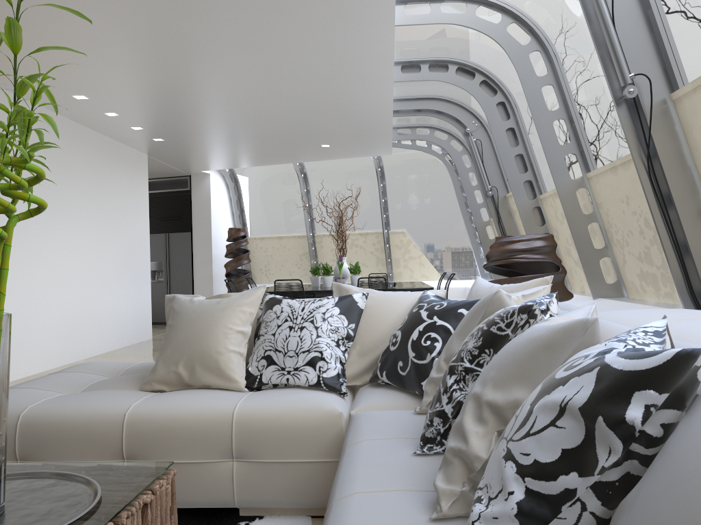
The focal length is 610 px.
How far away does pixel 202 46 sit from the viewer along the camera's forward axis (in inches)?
198

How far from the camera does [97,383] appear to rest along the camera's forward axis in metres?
3.13

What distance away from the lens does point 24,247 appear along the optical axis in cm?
630

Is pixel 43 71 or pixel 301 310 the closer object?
pixel 301 310

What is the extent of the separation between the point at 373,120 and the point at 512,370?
22.0 ft

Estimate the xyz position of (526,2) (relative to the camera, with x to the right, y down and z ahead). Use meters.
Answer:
(1.36, -2.02, 4.71)

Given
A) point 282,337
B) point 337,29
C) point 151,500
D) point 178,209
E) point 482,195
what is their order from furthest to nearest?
1. point 178,209
2. point 482,195
3. point 337,29
4. point 282,337
5. point 151,500

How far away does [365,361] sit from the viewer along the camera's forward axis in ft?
9.53

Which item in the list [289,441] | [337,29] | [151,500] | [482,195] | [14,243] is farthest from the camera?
[482,195]

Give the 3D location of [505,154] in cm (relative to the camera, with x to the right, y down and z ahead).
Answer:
(165, -116, 648)

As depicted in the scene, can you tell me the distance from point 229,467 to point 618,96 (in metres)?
2.83

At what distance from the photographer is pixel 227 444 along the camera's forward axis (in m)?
2.47

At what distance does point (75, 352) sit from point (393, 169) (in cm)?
648

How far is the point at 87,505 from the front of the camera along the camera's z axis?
1.62 m

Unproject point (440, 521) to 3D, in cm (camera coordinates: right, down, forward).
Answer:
(19, 56, 130)

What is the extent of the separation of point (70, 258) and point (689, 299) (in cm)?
645

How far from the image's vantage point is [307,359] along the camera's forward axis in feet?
9.07

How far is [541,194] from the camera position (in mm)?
6431

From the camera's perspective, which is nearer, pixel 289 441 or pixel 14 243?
pixel 289 441

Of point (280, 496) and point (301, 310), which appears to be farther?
point (301, 310)

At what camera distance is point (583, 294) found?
18.1 feet

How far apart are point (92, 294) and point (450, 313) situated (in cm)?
630

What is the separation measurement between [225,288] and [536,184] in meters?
7.27
